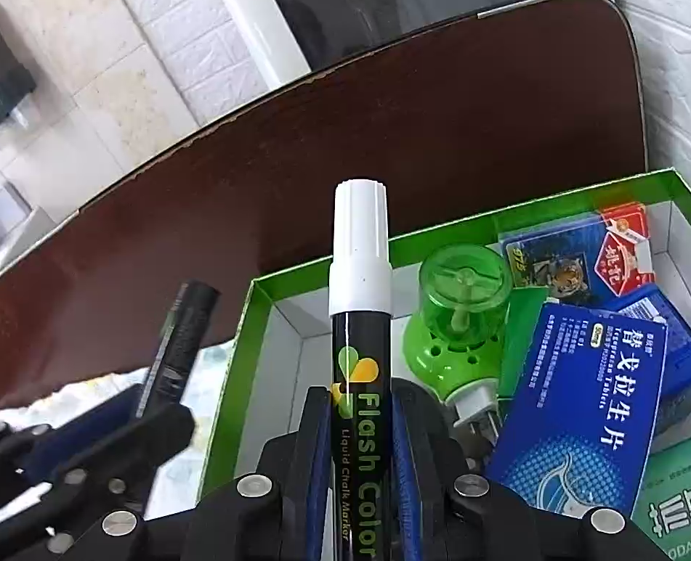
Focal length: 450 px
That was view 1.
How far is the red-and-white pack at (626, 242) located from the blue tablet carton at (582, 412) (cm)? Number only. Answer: 12.4
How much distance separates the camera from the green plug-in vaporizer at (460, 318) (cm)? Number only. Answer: 19.9
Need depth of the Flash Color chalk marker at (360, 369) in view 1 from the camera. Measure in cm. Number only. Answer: 11.5
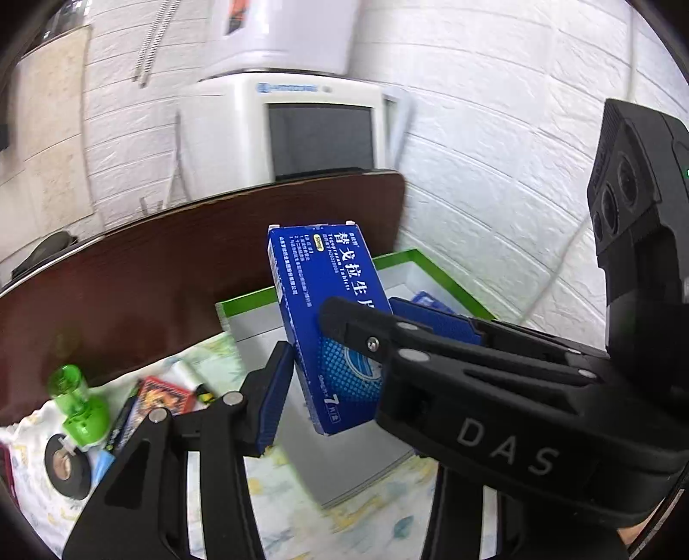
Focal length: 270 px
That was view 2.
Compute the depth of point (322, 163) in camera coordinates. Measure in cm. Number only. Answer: 29.3
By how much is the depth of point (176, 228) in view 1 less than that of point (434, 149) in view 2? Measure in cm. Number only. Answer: 4.8
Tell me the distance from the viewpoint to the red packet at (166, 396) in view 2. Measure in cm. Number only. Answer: 19.8
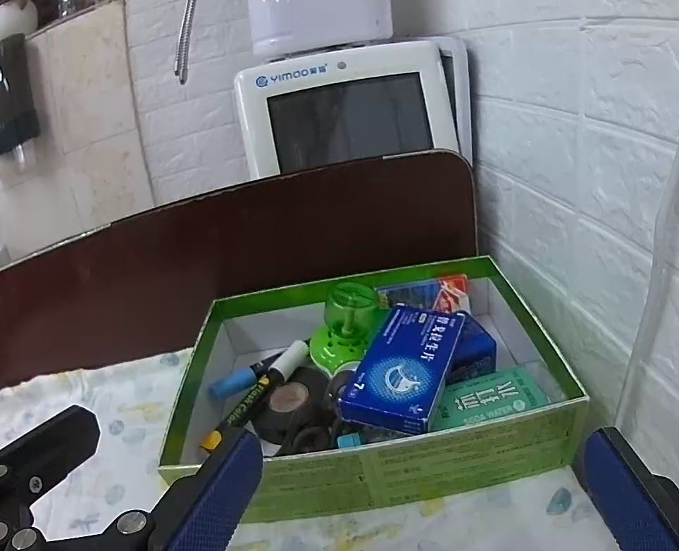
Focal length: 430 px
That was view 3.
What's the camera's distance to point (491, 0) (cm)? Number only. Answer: 33.7
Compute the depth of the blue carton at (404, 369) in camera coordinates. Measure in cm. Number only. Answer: 27.2
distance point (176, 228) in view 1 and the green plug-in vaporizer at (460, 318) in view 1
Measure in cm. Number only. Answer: 18.6
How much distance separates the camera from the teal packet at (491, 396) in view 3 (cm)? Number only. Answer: 25.9
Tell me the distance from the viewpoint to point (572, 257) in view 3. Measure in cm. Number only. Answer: 31.6
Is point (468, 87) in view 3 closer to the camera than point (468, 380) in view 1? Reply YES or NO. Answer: NO
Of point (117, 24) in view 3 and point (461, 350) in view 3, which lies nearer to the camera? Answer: point (461, 350) in view 3
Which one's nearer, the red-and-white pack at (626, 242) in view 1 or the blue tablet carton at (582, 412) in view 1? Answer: blue tablet carton
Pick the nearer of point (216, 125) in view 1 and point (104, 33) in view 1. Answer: point (216, 125) in view 1
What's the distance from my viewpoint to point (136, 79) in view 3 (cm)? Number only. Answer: 78.1
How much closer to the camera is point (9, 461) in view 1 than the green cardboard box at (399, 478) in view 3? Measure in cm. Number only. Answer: 13.1
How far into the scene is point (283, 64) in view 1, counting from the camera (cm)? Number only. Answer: 24.8
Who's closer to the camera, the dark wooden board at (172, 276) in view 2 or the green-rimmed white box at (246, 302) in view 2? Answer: dark wooden board
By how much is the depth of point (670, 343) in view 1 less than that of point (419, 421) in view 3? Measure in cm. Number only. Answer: 8.1
